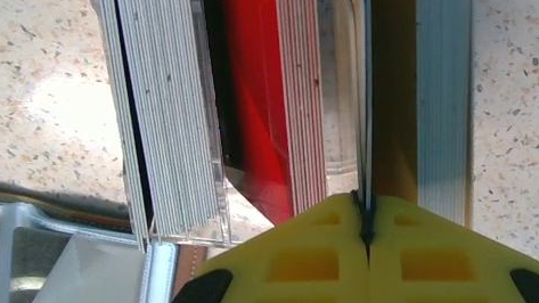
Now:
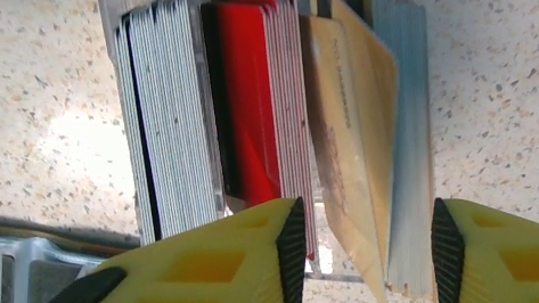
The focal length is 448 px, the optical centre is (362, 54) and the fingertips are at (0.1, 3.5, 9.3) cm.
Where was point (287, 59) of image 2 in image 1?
[300, 7]
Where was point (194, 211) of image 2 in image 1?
[189, 181]
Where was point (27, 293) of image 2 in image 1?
[11, 262]
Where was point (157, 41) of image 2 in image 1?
out of view
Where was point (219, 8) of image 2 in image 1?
out of view
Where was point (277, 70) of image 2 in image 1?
[287, 19]
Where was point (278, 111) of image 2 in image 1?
[288, 68]
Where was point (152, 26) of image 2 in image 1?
out of view
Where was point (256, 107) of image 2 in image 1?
[261, 64]
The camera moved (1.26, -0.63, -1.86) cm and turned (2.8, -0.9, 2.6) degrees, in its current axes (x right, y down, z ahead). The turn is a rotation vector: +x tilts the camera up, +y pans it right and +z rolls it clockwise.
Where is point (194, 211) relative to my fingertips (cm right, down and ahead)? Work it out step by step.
Same point in image 1: (189, 181)
Lens distortion: small
Corrected for the turn = (189, 181) rotated by (-2.8, 0.9, -2.6) degrees = (201, 212)
Parallax in x = 201 - 194 = 7 px, too small to triangulate
Depth ≈ 14.7 cm
Right of the camera = (x - centre x) * depth / focal length = (194 - 362) * 14.7 / 448 = -5.5 cm
Down from the camera = (y - centre y) * depth / focal length = (211 - 54) * 14.7 / 448 = 5.2 cm
Offset = (right, down, depth) - fingertips = (-5.5, 5.2, 14.7) - (0.1, 3.5, 9.3) = (-5.6, 1.7, 5.4) cm
If I closed now, would that point be between the fingertips? no
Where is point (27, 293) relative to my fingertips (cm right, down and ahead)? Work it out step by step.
Same point in image 1: (11, 262)
Lens distortion: small
Corrected for the turn = (11, 262) rotated by (-2.8, 0.9, -2.6) degrees = (24, 302)
Parallax in y = 302 - 293 = 9 px, too small to triangulate
Depth ≈ 20.7 cm
Right of the camera ≈ -15.7 cm
Down from the camera ≈ 11.2 cm
Offset = (right, down, depth) - fingertips = (-15.7, 11.2, 20.7) - (0.1, 3.5, 9.3) = (-15.8, 7.7, 11.4) cm
If I closed now, would that point be between the fingertips? no
